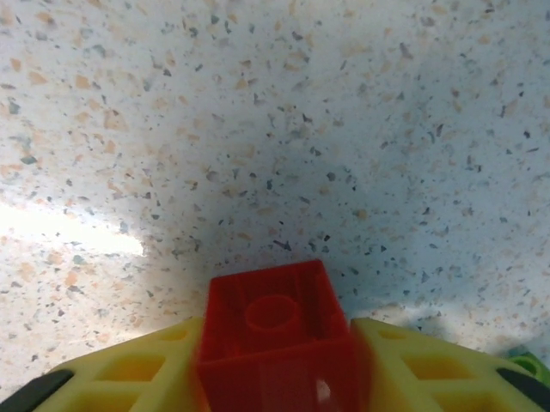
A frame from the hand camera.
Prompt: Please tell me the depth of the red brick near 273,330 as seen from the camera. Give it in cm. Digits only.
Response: 7.3

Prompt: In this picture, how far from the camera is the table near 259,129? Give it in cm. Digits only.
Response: 8.1

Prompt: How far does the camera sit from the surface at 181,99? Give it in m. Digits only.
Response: 0.077

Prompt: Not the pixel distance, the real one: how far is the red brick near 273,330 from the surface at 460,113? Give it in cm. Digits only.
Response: 6.9

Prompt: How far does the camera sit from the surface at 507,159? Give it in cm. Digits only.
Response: 8.9

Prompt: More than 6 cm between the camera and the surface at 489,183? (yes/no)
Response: yes

